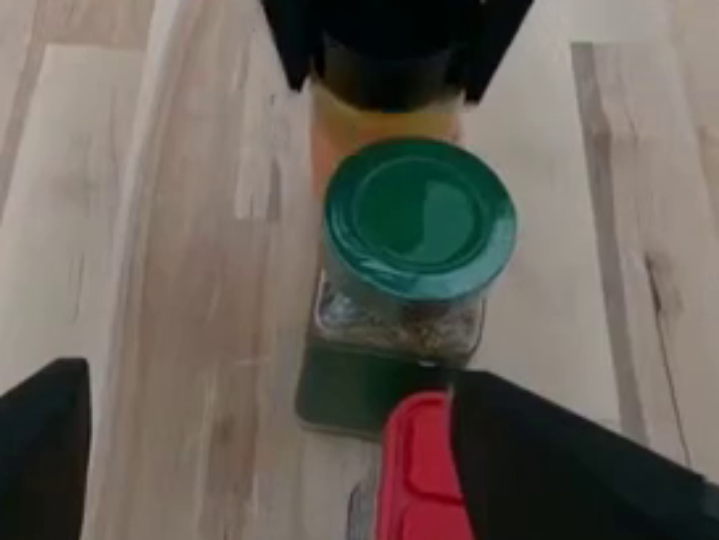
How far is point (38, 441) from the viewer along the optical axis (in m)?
0.076

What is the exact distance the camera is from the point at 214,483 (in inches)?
10.77

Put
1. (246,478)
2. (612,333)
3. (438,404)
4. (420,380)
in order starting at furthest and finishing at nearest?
(612,333) > (246,478) > (420,380) > (438,404)

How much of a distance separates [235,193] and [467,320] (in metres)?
0.141

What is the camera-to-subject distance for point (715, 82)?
382 millimetres

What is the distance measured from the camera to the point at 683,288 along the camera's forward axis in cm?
33.2

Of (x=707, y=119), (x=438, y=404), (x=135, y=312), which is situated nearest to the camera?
(x=438, y=404)

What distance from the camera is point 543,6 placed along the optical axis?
0.392 m

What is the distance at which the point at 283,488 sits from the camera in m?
0.277

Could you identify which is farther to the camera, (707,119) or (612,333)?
(707,119)

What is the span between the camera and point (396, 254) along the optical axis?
7.83 inches

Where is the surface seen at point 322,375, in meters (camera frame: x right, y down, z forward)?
(-0.011, 0.030, 0.244)

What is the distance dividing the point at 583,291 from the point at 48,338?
0.192 meters

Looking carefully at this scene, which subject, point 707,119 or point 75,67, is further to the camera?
point 707,119

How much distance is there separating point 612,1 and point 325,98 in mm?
208

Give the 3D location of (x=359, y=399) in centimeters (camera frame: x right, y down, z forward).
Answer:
(-0.1, 3.7, 25.2)

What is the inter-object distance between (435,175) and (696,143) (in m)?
0.193

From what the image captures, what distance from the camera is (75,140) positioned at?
329mm

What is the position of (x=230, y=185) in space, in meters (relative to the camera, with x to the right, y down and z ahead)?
(-0.051, -0.033, 0.328)

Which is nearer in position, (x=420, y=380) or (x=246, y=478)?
(x=420, y=380)

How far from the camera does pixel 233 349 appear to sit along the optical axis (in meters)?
0.297

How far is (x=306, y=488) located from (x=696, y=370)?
0.140m

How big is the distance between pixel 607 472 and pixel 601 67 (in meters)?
0.324
